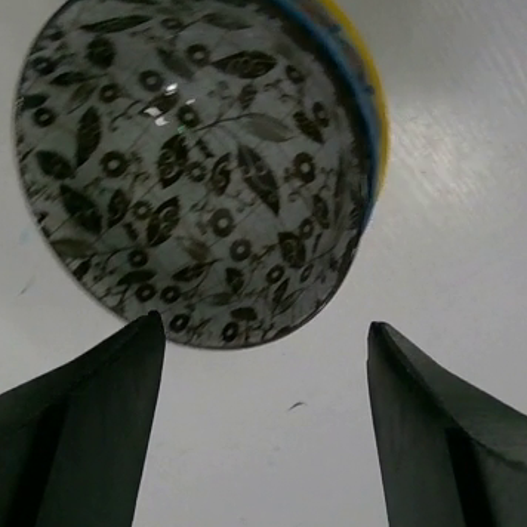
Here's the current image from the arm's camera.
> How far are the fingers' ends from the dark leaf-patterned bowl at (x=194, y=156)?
about 0.098 m
